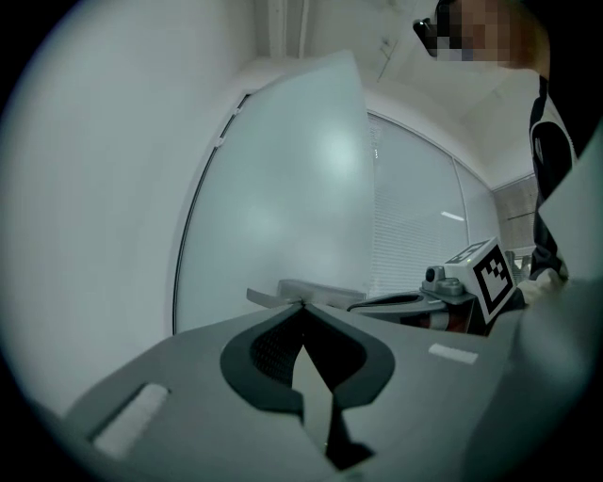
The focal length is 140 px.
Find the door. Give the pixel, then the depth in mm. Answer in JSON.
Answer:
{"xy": [283, 188], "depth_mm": 764}

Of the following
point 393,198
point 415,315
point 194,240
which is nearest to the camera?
point 415,315

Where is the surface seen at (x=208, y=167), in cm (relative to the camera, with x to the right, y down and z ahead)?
(-57.6, -44.1, 73.3)

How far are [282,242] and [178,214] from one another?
62.1cm

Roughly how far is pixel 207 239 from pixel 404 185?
50.08 inches

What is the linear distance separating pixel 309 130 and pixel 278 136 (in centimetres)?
21.4

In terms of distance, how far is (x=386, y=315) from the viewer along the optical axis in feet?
0.394

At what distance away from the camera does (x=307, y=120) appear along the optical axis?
83.8cm

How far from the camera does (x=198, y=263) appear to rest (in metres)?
0.638

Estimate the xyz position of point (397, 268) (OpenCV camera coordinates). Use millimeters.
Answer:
(566, 183, 744)

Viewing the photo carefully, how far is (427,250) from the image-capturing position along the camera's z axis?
0.782 meters

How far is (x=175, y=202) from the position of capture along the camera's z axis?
0.630m

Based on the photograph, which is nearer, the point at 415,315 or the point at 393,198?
the point at 415,315

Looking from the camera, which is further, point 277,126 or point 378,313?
point 277,126

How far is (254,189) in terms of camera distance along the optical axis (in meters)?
0.747

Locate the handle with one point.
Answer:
[301,293]

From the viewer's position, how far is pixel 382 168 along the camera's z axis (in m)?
0.828

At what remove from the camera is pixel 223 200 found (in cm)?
71.3

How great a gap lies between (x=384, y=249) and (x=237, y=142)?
1.134 meters
